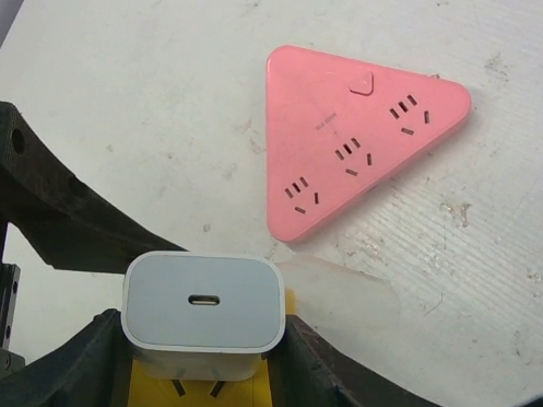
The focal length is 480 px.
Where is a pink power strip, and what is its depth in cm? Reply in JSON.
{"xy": [358, 114], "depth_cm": 30.8}
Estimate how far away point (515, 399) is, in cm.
28.4
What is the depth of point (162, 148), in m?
0.43
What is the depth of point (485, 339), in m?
0.29
